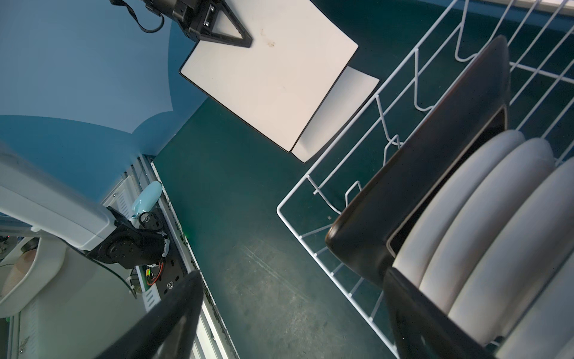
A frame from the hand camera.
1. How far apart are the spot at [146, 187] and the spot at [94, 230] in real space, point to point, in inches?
The distance is about 9.9 in.
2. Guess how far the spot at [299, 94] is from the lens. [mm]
Depth: 339 mm.
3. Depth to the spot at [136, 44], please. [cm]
Roughly 49.5 cm from the viewpoint.
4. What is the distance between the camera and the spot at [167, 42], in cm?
53.2 cm, roughly.
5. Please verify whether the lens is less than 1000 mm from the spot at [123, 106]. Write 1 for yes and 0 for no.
1
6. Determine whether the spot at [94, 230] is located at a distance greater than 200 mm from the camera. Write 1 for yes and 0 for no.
1
